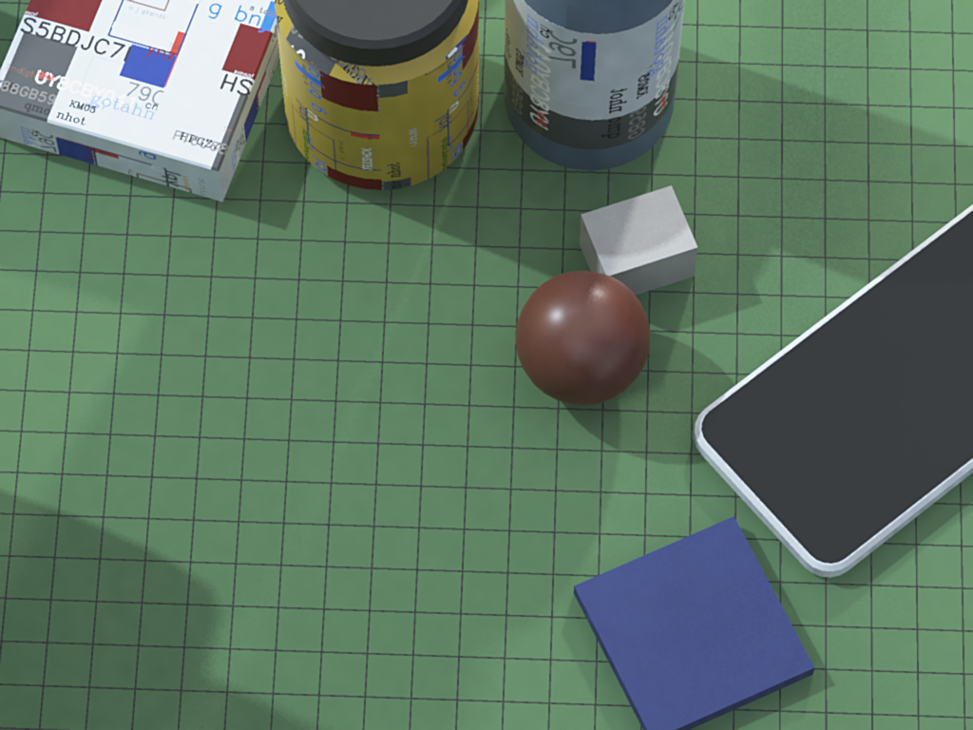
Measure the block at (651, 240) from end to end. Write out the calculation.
Physical span ≈ 3.5 cm
Edges: (587, 261), (689, 228)
Span in pixels = √((689 - 587)² + (261 - 228)²) = 107 px
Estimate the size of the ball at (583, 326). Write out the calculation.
Physical span ≈ 4.2 cm
Edges: (583, 271), (583, 404)
Span in pixels = 404 - 271 = 133 px
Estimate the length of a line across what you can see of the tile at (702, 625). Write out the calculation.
Physical span ≈ 5.7 cm
Edges: (611, 666), (774, 594)
Span in pixels = √((774 - 611)² + (666 - 594)²) = 178 px
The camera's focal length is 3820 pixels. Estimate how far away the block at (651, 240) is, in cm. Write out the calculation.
Depth = focal length · physical span / span in pixels = 3820 · 3.5 / 107 = 125.0 cm
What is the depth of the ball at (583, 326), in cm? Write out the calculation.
Depth = focal length · physical span / span in pixels = 3820 · 4.2 / 133 = 120.6 cm
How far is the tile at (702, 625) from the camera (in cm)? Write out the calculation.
Depth = focal length · physical span / span in pixels = 3820 · 5.7 / 178 = 122.3 cm
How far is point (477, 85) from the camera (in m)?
1.244
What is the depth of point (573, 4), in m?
1.166
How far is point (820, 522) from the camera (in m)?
1.201
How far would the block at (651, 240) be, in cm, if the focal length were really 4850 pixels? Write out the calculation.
Depth = focal length · physical span / span in pixels = 4850 · 3.5 / 107 = 158.6 cm
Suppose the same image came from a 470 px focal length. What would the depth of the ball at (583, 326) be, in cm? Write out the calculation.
Depth = focal length · physical span / span in pixels = 470 · 4.2 / 133 = 14.8 cm
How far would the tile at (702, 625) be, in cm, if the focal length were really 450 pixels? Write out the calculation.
Depth = focal length · physical span / span in pixels = 450 · 5.7 / 178 = 14.4 cm
